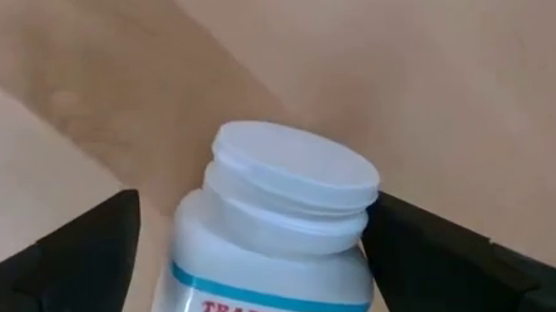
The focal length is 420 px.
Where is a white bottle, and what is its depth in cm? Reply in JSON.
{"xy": [262, 303], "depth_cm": 9.0}
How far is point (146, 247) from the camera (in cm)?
12.7
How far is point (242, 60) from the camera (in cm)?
11.0
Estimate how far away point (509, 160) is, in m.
0.121
